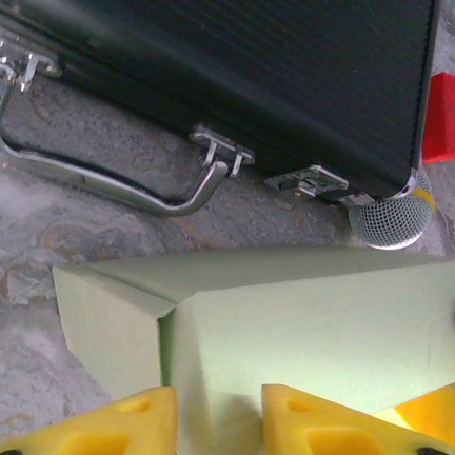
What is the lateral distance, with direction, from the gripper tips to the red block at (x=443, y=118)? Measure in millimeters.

right: 167

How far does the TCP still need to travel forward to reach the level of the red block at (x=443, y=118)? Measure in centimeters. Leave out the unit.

24.5

